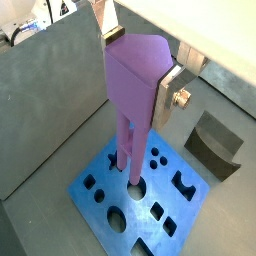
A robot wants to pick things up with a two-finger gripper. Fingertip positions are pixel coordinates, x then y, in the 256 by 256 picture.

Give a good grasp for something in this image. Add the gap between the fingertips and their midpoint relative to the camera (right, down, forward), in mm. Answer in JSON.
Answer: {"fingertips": [[222, 156], [233, 185]], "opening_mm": 57, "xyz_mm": [253, 76, 382]}

